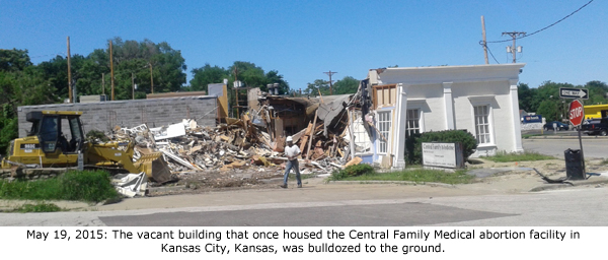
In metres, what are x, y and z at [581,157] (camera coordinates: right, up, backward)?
(7.79, -0.78, -13.70)

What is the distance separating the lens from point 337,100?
85.3 ft

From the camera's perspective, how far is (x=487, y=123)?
2294 cm

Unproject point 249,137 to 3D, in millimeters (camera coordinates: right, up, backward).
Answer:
(-3030, -425, -27234)

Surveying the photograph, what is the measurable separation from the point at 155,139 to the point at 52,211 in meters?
15.5

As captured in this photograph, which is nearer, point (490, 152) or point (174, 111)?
point (490, 152)

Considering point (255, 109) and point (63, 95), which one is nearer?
point (255, 109)

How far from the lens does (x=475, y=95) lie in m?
22.6

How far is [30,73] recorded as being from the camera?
6247 cm

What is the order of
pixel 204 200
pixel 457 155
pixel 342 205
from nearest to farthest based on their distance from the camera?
pixel 342 205 → pixel 204 200 → pixel 457 155

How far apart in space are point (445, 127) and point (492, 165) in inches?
132

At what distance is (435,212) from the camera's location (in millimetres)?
9586

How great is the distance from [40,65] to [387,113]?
212ft

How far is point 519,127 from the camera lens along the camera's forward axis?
22859mm

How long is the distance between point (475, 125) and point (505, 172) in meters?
6.87

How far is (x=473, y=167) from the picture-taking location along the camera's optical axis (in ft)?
61.2

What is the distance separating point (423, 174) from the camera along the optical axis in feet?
54.9

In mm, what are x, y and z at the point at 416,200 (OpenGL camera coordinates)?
(2793, -1741, -12047)

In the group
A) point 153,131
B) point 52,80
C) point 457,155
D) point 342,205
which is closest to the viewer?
point 342,205

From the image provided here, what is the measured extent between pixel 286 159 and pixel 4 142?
81.1 ft

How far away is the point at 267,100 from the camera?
89.8 feet

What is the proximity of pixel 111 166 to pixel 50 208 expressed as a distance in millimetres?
5942

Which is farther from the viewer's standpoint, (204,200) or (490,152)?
(490,152)
